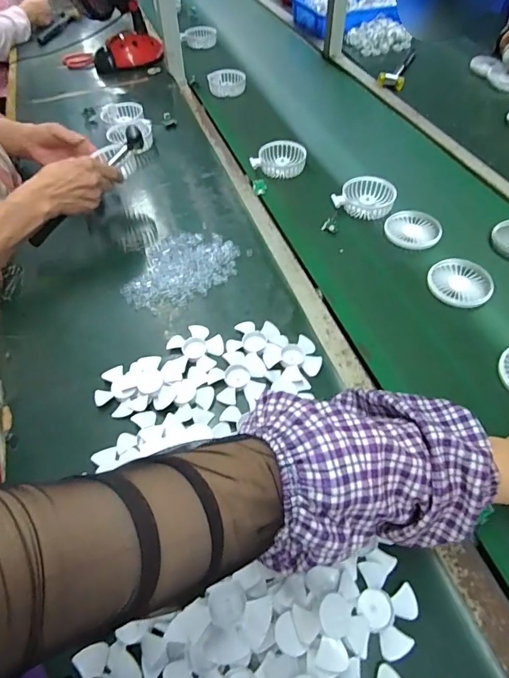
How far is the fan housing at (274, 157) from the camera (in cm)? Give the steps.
Endpoints: (249, 160), (306, 159)
Actual size ≈ 11.0 cm
Size in the image = √((306 − 249)² + (160 − 159)²) = 57 px
Focal length ≈ 420 px
Depth = focal length × actual size ÷ size in the image = 420 × 11.0 ÷ 57 = 81.1 cm
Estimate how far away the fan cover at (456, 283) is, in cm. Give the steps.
Endpoints: (426, 283), (494, 283)
Actual size ≈ 9.8 cm
Size in the image = 494 − 426 = 68 px
Depth = focal length × actual size ÷ size in the image = 420 × 9.8 ÷ 68 = 60.5 cm
